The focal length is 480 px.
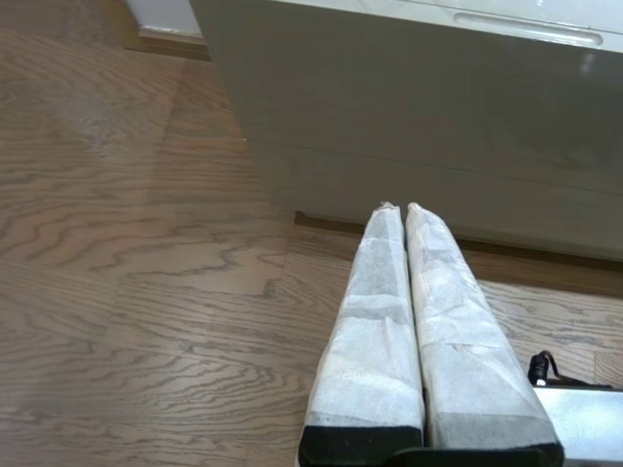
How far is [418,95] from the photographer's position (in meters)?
0.486

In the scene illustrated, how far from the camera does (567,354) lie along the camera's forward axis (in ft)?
2.859

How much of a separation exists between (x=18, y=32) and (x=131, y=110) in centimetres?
34.9

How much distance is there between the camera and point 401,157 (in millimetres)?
621

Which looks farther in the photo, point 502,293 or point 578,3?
point 502,293

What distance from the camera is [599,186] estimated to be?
58.9cm

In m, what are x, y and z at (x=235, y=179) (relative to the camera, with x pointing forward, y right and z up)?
(1.031, -0.157, 0.111)

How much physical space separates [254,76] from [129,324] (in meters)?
0.619

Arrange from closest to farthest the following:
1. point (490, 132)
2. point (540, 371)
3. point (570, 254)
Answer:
point (490, 132) < point (540, 371) < point (570, 254)

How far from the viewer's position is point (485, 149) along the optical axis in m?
0.561

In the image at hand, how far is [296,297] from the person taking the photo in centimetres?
94.0

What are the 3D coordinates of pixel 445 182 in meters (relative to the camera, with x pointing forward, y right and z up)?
(0.668, 0.189, 0.072)

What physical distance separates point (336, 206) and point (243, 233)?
23.6cm

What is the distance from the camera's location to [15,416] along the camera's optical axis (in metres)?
0.922

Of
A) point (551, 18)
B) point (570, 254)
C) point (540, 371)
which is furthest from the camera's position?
point (570, 254)

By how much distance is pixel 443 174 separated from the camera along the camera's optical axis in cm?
64.4

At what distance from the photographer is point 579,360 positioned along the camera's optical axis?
0.868 m

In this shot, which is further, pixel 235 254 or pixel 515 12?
pixel 235 254

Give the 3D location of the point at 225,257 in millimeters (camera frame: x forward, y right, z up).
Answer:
(977, -168, -47)

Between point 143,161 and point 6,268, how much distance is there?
13.22 inches

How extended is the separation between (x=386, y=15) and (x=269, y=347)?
0.665m

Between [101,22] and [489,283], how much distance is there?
1.049 meters

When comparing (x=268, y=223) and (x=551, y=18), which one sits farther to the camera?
(x=268, y=223)
